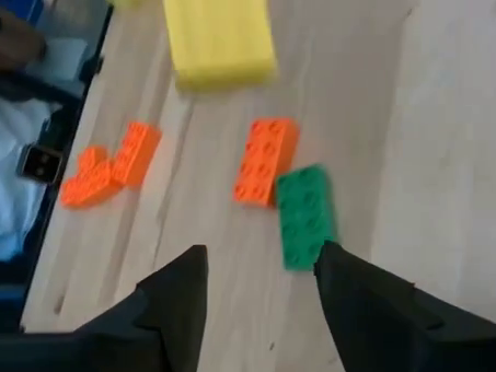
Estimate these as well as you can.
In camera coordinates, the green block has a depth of 22.2 cm.
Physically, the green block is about 6.2 cm in length.
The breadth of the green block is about 3.5 cm.
